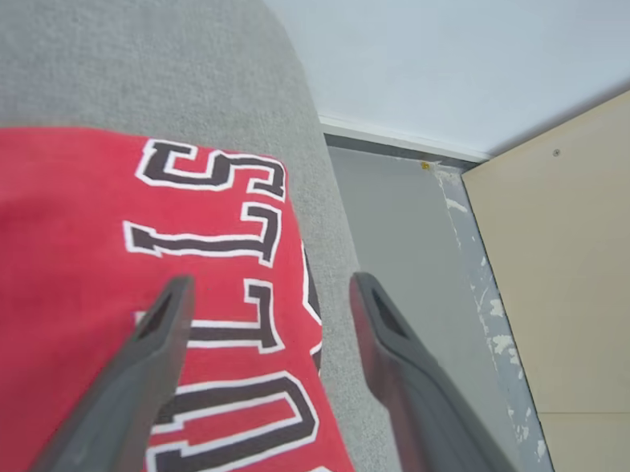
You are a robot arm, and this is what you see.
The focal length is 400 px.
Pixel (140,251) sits 110 mm from the camera.
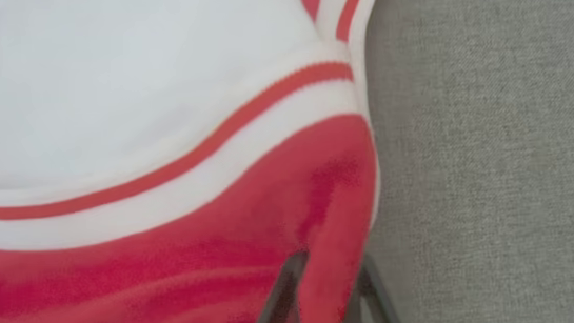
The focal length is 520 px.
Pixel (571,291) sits 156 mm from the camera.
